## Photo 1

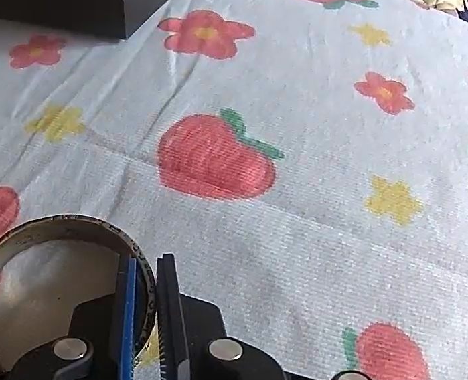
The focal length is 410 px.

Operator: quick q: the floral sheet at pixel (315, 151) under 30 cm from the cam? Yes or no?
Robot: yes
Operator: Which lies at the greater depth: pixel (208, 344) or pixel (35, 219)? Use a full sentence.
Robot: Of pixel (208, 344) and pixel (35, 219), the more remote from the camera is pixel (35, 219).
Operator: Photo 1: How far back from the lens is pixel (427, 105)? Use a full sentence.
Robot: The distance between the lens and pixel (427, 105) is 21.5 cm.
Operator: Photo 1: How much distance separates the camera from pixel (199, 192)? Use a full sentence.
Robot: Measured from the camera, pixel (199, 192) is 15.5 cm away.
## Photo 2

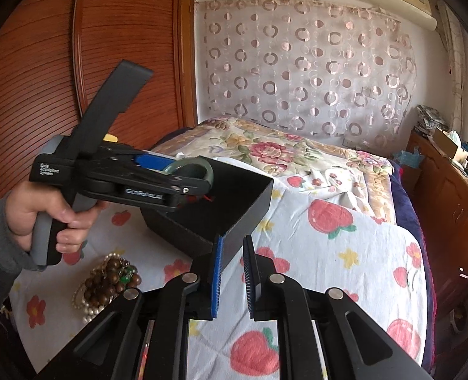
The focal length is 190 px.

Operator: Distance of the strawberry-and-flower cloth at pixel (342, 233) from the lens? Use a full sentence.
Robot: The strawberry-and-flower cloth at pixel (342, 233) sits 23.8 cm from the camera.
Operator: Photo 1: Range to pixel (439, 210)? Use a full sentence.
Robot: The camera sees pixel (439, 210) at a depth of 16.7 cm.
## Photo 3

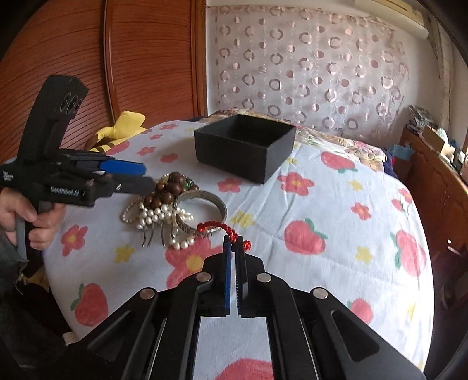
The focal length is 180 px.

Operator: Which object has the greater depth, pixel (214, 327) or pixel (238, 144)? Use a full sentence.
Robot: When pixel (214, 327) and pixel (238, 144) are compared by camera distance, the farther is pixel (238, 144).
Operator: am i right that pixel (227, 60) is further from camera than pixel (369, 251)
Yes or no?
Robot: yes
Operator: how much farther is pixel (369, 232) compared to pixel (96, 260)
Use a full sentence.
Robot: The depth of pixel (369, 232) exceeds that of pixel (96, 260) by 2.9 cm.
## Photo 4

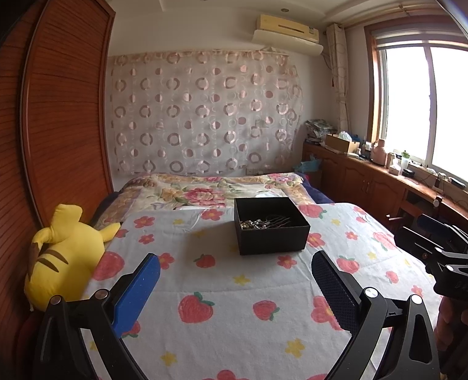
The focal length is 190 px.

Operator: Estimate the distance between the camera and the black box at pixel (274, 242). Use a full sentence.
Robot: Judging by eye, the black box at pixel (274, 242) is 32.0 cm from the camera.
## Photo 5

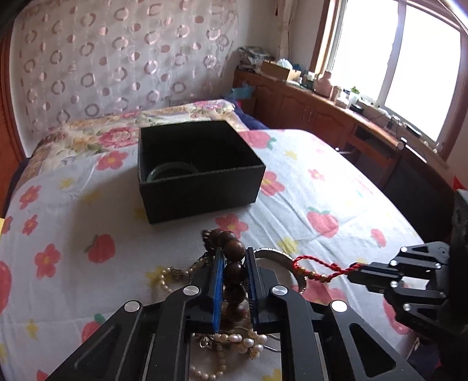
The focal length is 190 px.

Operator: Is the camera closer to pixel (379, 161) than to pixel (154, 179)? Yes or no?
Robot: no
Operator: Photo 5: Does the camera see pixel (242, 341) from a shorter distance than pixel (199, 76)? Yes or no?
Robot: yes
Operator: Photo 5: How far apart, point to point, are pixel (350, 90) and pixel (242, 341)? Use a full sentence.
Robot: Taking depth into account, pixel (350, 90) and pixel (242, 341) are 182.7 cm apart.
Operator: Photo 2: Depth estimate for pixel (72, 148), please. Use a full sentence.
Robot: Measured from the camera, pixel (72, 148) is 9.3 cm away.
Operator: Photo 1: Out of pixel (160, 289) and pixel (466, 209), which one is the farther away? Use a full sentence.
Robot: Measured from the camera, the farther of pixel (160, 289) and pixel (466, 209) is pixel (466, 209).
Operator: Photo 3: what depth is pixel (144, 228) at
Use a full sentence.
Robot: Looking through the camera, pixel (144, 228) is about 18.5 cm away.
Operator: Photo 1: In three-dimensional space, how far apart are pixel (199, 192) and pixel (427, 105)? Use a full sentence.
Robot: The 3D distance between pixel (199, 192) and pixel (427, 105) comes to 14.8 cm.
